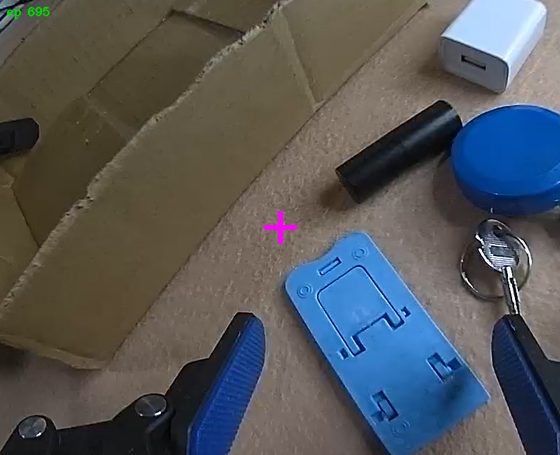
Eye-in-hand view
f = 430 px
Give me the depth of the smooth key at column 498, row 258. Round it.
About 0.13 m.
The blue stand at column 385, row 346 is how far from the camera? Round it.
About 0.14 m.
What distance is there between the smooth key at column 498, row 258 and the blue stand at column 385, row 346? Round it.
About 0.05 m.
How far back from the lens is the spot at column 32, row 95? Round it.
About 0.24 m.
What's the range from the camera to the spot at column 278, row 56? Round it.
About 0.15 m.
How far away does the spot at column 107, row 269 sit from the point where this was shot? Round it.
About 0.15 m.
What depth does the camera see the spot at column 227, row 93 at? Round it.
About 0.14 m.
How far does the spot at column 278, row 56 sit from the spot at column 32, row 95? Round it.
About 0.18 m.
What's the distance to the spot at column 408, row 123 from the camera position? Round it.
About 0.16 m.
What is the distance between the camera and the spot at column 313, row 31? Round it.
About 0.15 m.
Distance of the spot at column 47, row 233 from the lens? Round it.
About 0.22 m.
